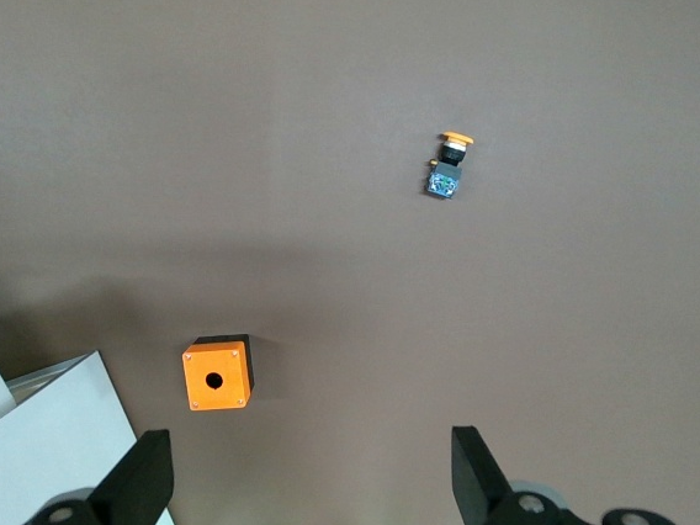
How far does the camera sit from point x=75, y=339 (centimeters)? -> Approx. 64.6 centimeters
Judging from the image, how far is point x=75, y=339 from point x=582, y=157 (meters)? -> Approx. 0.715 meters
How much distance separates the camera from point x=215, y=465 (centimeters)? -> Approx. 68.0 centimeters
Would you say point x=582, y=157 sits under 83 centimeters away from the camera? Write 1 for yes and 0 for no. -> 1
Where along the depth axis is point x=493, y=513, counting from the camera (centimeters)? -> Approx. 10.7 centimeters
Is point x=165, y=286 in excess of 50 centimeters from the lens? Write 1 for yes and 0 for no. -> 1
